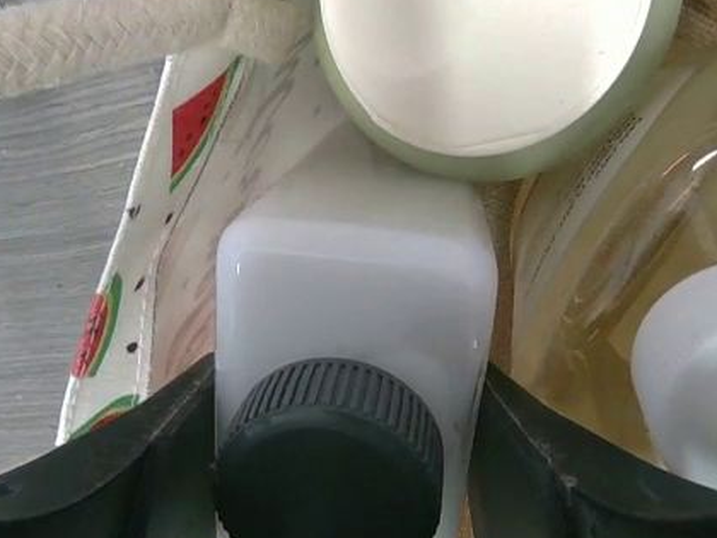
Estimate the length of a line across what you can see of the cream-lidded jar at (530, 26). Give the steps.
Actual size ≈ 5.3 cm
Endpoints: (318, 26), (675, 26)
Size in the image = 675 − 318 = 357 px
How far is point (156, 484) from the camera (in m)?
0.094
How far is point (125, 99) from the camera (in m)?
0.278
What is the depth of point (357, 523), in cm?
10.2
